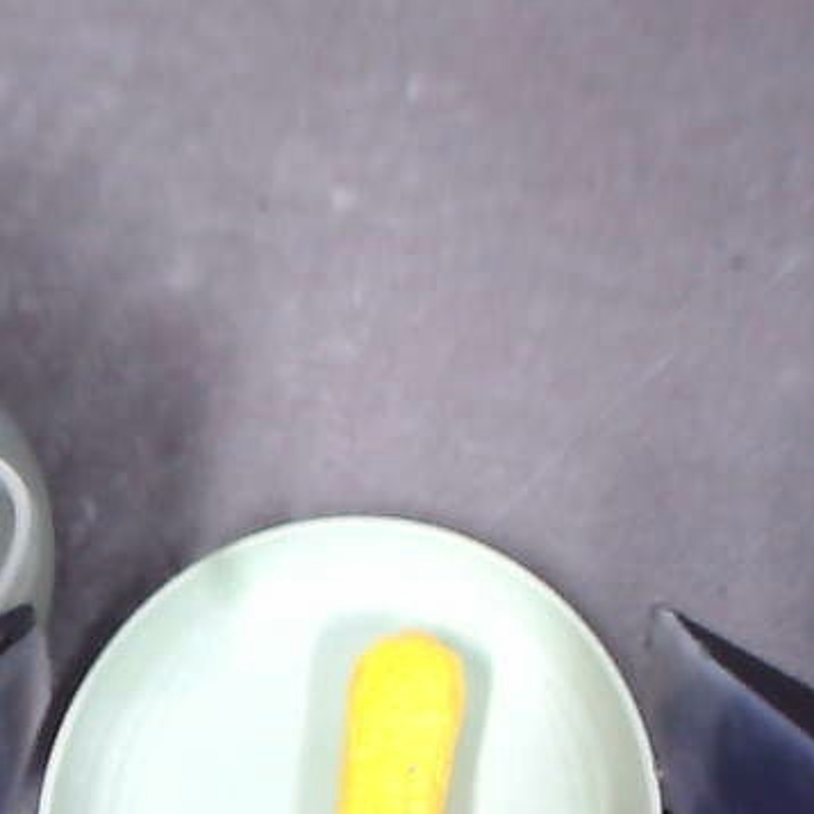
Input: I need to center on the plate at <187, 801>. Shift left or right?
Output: left
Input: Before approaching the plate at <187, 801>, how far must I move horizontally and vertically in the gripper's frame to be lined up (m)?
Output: left 0.05 m, down 0.18 m
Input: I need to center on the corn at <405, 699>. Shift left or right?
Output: right
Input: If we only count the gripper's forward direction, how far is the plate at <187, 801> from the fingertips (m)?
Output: 0.17 m
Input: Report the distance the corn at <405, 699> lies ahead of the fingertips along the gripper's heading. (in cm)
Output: 16 cm
